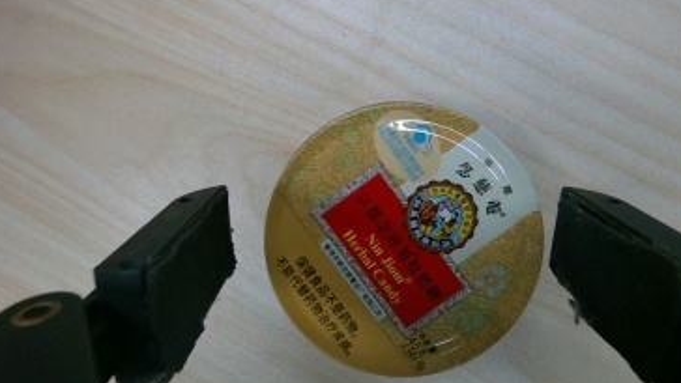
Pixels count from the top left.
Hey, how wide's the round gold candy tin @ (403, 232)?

6.8 cm

